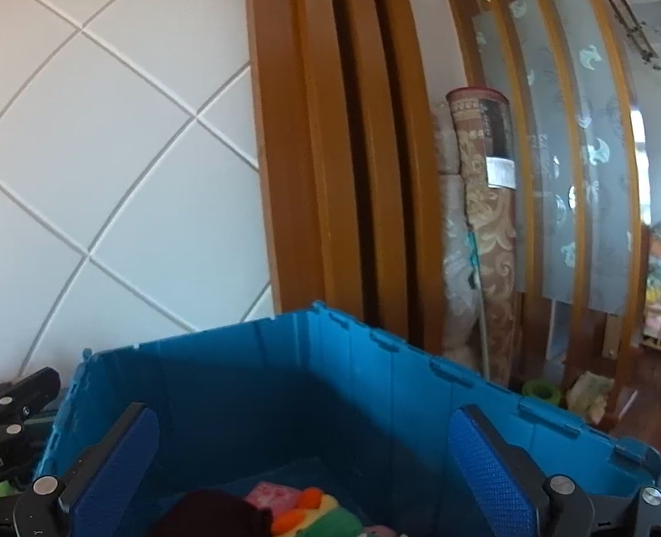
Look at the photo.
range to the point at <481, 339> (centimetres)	109.1
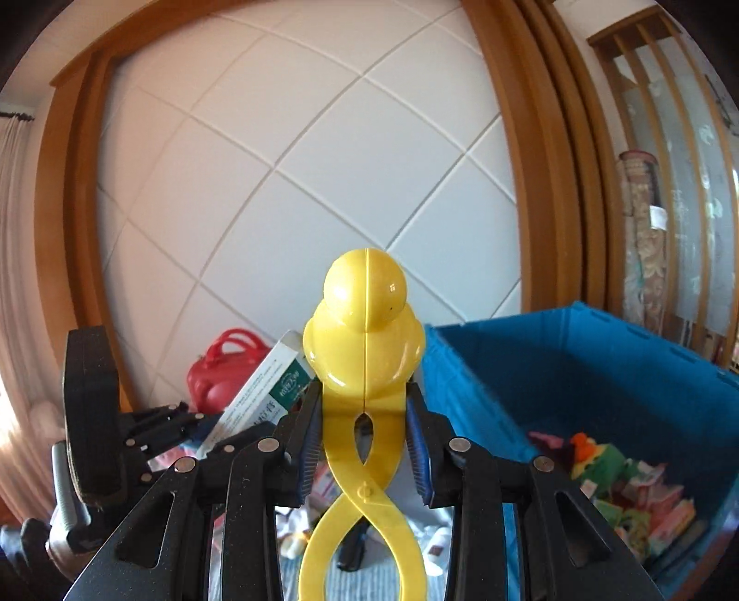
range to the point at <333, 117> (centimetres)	69.6
